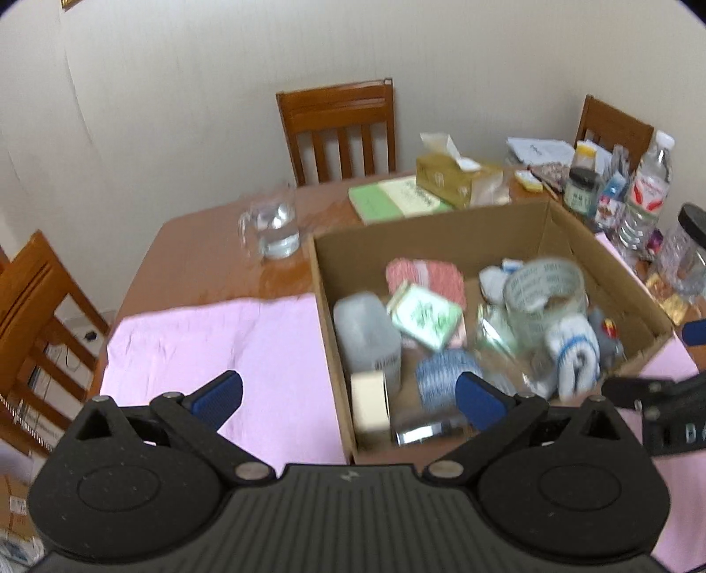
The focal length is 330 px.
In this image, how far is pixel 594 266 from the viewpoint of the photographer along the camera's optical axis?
0.276 m

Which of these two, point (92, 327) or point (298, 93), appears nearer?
point (298, 93)

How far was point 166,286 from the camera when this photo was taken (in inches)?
17.81

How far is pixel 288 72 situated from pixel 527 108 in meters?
0.924

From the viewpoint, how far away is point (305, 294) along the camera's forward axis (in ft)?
1.331

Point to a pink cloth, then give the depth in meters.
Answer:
[212,335], 0.366 meters

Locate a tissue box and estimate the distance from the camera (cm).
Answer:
(450, 176), 44.3 cm

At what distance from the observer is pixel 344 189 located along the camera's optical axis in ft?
1.963

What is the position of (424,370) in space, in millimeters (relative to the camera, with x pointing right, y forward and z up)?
(64, 271, -63)

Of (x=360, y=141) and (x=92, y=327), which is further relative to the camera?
(x=92, y=327)

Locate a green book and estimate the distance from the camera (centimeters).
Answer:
[393, 199], 51.3 centimeters

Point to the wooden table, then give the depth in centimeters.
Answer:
[194, 260], 49.1 centimeters

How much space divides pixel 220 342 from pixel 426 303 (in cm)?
23.2

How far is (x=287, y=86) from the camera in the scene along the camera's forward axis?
2.999 ft

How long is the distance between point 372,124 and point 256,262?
788 mm

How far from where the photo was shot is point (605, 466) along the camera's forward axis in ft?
0.158

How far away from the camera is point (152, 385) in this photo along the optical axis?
1.042 ft

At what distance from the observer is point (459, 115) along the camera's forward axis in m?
1.045

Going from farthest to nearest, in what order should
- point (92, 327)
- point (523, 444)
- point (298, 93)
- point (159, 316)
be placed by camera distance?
point (92, 327)
point (298, 93)
point (159, 316)
point (523, 444)

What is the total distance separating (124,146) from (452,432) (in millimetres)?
1330

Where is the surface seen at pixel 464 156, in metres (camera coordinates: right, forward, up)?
(0.456, 1.162, 0.555)
